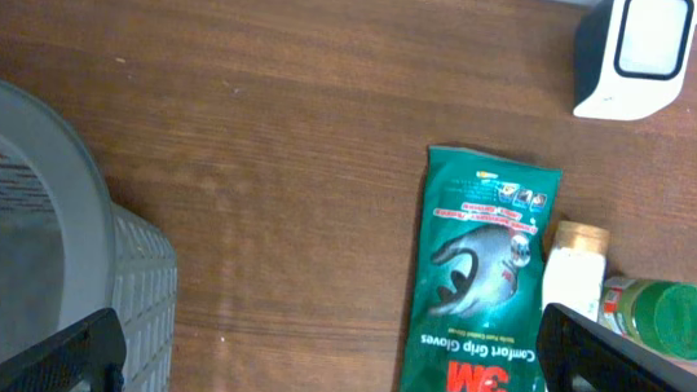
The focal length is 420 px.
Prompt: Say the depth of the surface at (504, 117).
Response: From the lens, the surface at (504, 117) is about 47.8 cm away.

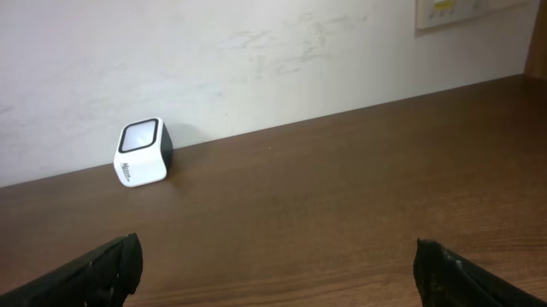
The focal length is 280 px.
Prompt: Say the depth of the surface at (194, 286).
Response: From the lens, the surface at (194, 286) is about 30.1 cm away.

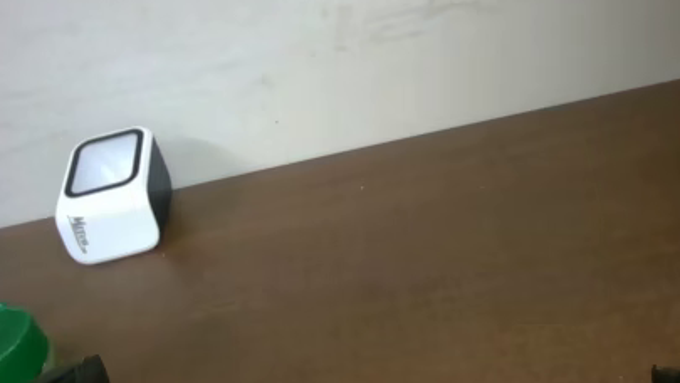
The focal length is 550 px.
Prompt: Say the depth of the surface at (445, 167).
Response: From the lens, the surface at (445, 167) is about 55.0 cm away.

